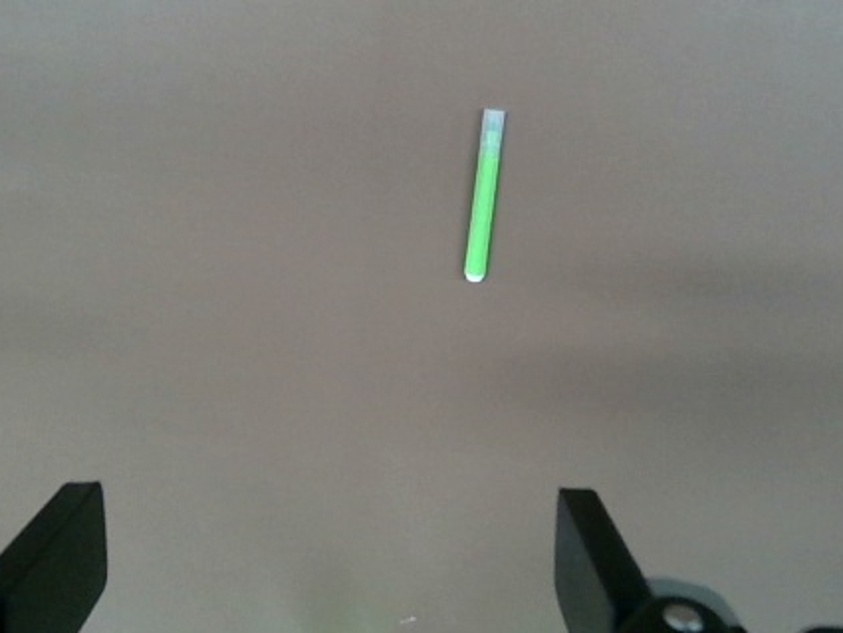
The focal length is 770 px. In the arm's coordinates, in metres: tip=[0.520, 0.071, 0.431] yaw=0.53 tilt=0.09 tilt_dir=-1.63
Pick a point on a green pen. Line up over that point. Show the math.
Green pen: at (492, 118)
Spot straight below the gripper: (399, 194)
Error right in the picture ≈ 0.071 m
Error up in the picture ≈ 0.057 m
Picture right, in the arm's axes = (cos(yaw), sin(yaw)) = (cos(0.53), sin(0.53)) = (0.863, 0.506)
Picture up, in the arm's axes = (-sin(yaw), cos(yaw)) = (-0.506, 0.863)
Move = error right × picture right + error up × picture up = 0.071 × (0.863, 0.506) + 0.057 × (-0.506, 0.863) = (0.032, 0.085) m
New position = tip + move = (0.520, 0.071) + (0.032, 0.085) = (0.552, 0.156) m
Distance to move = √(0.032² + 0.085²) = 0.091 m
Already lined up (within 0.02 m)? 0.091 ≥ 0.02, so no
